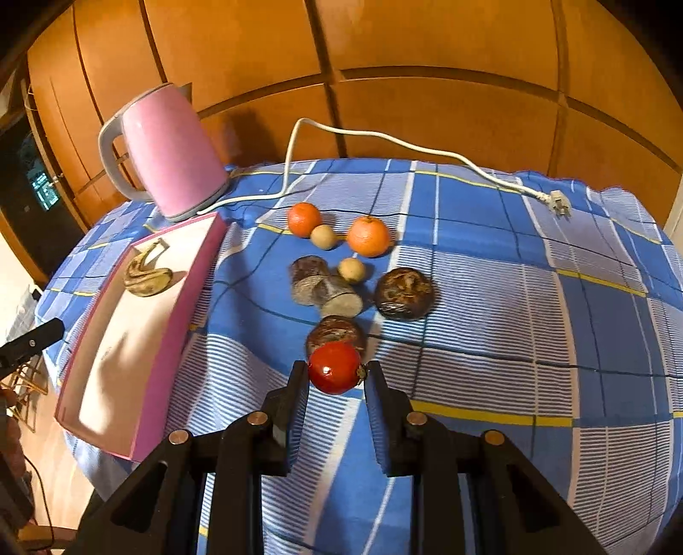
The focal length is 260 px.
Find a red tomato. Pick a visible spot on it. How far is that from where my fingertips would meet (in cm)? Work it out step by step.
Where the fingertips would meet: pixel (338, 370), depth: about 12.9 cm
Red tomato: pixel (335, 370), depth: about 11.0 cm
Ahead = object depth - fingertip depth = 11.0 - 12.9 = -1.9 cm
Right of the fingertips: about -0.1 cm
Down from the fingertips: about -0.5 cm
Straight-line distance = sqrt(ahead^2 + right^2 + down^2) = sqrt((-1.9)^2 + (-0.1)^2 + (-0.5)^2) = 2.0 cm
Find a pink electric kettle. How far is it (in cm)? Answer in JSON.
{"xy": [176, 162], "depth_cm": 31.3}
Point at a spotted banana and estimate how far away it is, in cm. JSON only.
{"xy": [143, 282], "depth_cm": 24.8}
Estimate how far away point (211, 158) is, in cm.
35.6
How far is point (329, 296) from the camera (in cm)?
19.0
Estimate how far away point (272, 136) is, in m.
0.428
